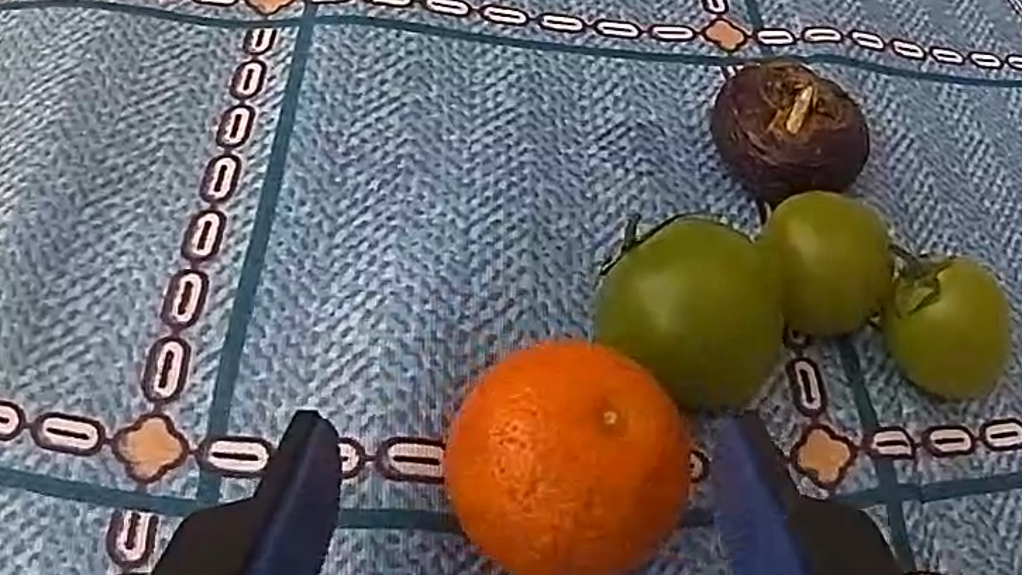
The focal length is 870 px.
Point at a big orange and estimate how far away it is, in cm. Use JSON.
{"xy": [571, 451], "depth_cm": 12.2}
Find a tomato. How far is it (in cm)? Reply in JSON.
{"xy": [829, 241], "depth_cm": 16.3}
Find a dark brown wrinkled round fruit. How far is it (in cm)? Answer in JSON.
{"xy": [791, 134], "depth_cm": 18.8}
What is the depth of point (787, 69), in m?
0.198
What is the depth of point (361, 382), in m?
0.152
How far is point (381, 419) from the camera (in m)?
0.147
